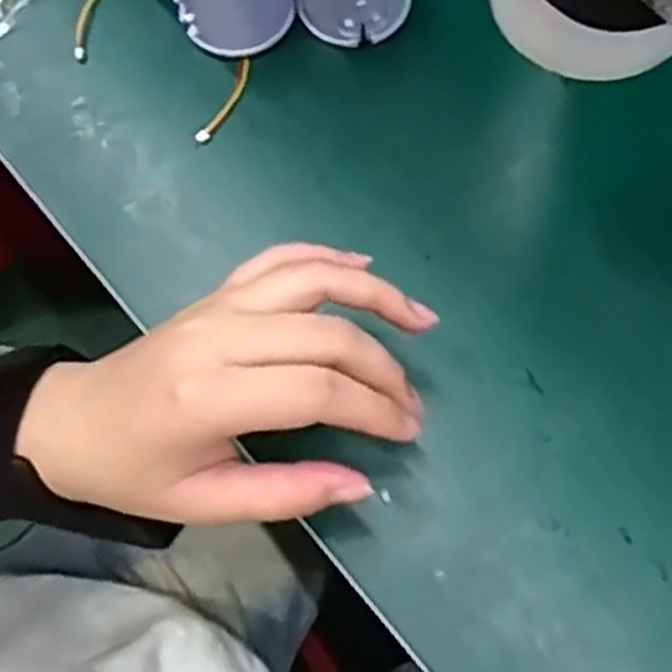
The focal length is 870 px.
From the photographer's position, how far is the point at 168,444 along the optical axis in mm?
274

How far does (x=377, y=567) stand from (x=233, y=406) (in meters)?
0.116

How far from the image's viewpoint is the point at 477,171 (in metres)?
0.399

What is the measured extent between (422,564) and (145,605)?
0.198 metres

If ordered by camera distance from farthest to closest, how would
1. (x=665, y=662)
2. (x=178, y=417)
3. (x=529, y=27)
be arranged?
(x=665, y=662) → (x=178, y=417) → (x=529, y=27)

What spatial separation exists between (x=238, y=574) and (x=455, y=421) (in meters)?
0.235

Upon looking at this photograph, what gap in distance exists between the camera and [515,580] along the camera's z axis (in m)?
0.347

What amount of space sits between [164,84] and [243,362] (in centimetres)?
19.4

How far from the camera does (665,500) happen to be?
35.3 centimetres

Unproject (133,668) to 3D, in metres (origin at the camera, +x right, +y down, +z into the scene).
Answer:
(-0.097, 0.159, 0.446)

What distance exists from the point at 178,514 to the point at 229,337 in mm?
61

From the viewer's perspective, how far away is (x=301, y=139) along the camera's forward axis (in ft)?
1.317

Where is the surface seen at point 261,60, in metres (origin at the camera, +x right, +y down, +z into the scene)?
(-0.036, -0.134, 0.411)

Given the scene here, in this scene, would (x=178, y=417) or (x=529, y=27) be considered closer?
(x=529, y=27)

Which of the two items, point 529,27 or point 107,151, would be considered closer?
point 529,27

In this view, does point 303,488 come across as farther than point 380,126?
No

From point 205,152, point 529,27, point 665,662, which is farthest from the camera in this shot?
point 205,152

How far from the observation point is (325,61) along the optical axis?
0.410 meters

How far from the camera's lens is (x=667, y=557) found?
346mm

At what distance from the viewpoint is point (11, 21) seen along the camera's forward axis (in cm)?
42.8

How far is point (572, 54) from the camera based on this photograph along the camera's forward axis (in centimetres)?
21.4

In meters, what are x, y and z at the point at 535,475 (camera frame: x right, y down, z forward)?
(0.081, 0.056, 0.355)

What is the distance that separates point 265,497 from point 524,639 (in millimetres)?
127
